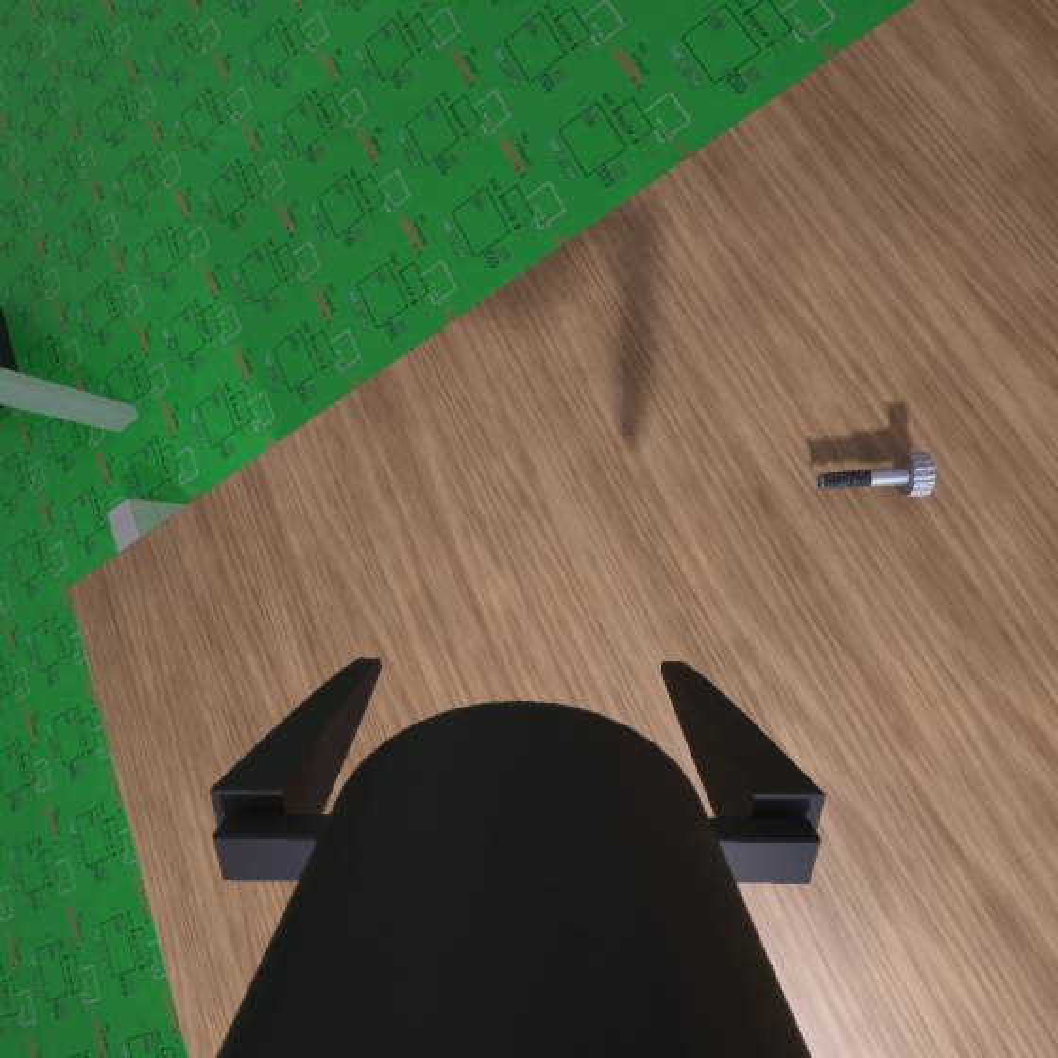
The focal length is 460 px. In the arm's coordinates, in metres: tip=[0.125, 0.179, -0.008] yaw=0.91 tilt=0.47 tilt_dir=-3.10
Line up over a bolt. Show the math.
Bolt: at (904, 477)
Where the gripper would land: (568, 632)
Gap right in the image ≈ 0.147 m
Gap up in the image ≈ 0.076 m
Image right, in the arm's axes = (cos(yaw), sin(yaw)) = (cos(0.91), sin(0.91)) = (0.614, 0.790)
Image up, in the arm's axes = (-sin(yaw), cos(yaw)) = (-0.790, 0.614)
Move = gap right × image right + gap up × image up = 0.147 × (0.614, 0.790) + 0.076 × (-0.790, 0.614) = (0.030, 0.163) m
New position = tip + move = (0.125, 0.179) + (0.030, 0.163) = (0.155, 0.342) m
Distance to move = √(0.030² + 0.163²) = 0.166 m
Already lined up (within 0.02 m)? 0.166 ≥ 0.02, so no
